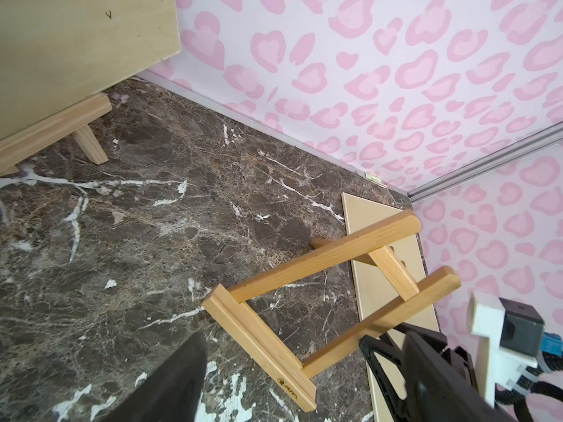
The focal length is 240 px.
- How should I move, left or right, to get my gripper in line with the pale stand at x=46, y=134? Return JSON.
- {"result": "left"}
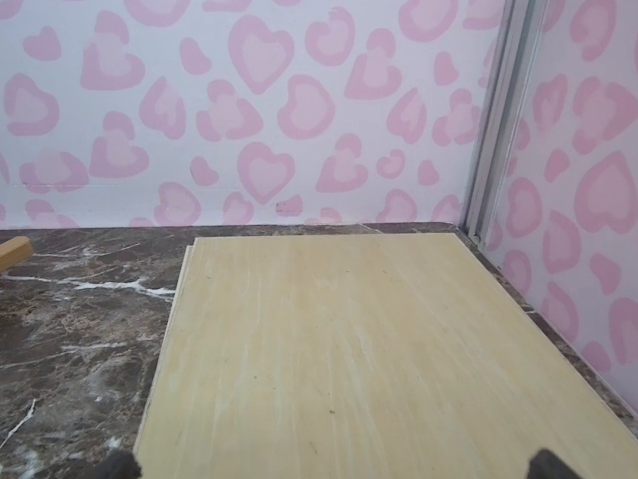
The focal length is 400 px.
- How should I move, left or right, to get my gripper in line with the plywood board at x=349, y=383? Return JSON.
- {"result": "right"}
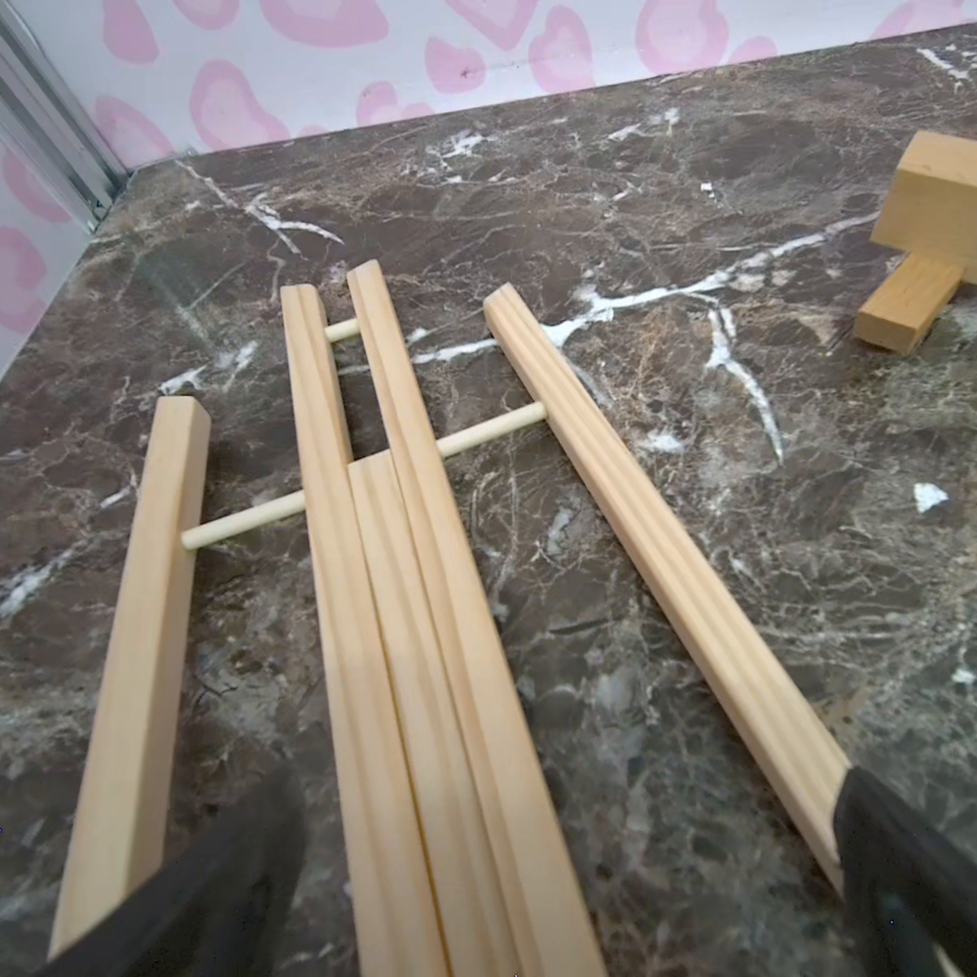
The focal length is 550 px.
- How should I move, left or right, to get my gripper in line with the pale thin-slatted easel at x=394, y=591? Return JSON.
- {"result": "left"}
